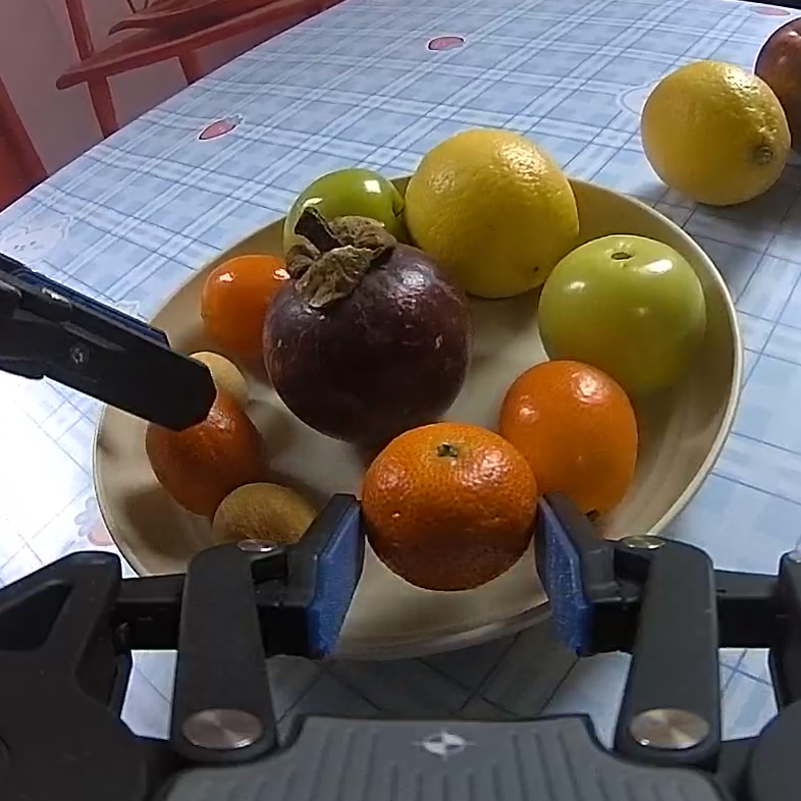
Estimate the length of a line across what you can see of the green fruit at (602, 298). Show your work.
Actual size ≈ 4.5 cm
Edge pixels: (550, 275), (699, 342)
Size in pixels = √((699 − 550)² + (342 − 275)²) = 163 px
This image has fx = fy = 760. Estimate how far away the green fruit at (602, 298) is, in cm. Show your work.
Distance = focal length × actual size ÷ size in pixels = 760 × 4.5 ÷ 163 = 21.0 cm
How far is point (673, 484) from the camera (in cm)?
17.1
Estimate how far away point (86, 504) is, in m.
0.23
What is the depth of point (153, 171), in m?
0.43
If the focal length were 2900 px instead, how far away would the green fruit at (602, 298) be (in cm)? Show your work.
Distance = focal length × actual size ÷ size in pixels = 2900 × 4.5 ÷ 163 = 80.1 cm
